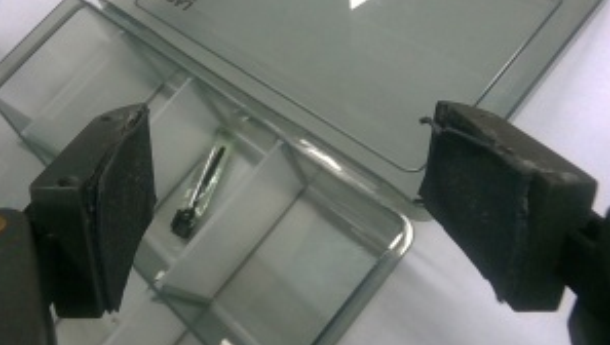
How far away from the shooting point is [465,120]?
9.3 cm

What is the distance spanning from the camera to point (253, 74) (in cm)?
21.4

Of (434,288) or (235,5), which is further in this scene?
(235,5)

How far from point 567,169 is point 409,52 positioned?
13.6 centimetres

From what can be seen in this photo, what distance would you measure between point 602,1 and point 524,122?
0.211 ft

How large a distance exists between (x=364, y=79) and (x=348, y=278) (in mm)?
87

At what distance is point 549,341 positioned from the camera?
0.15 meters

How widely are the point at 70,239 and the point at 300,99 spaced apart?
0.15m

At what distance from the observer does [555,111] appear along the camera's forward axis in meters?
0.18

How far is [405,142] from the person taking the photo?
0.18m

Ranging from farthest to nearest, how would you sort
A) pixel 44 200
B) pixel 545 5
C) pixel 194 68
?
pixel 545 5 > pixel 194 68 > pixel 44 200

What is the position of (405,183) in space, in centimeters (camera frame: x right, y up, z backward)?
(3.8, -0.4, -17.9)

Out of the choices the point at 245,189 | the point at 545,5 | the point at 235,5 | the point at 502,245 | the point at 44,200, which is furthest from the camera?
the point at 235,5

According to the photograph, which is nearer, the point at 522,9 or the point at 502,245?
the point at 502,245

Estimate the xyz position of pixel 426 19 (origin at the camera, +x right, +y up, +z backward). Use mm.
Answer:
(55, 70, -206)

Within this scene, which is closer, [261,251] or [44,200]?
[44,200]

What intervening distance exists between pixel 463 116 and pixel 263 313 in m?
0.11

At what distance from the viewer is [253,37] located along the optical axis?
0.22 m

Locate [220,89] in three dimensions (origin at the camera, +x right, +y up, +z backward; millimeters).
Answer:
(-33, 32, -169)

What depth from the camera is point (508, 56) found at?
0.19m

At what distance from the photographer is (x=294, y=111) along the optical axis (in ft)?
0.66

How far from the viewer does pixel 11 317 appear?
0.160 feet

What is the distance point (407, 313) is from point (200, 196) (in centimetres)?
9.5
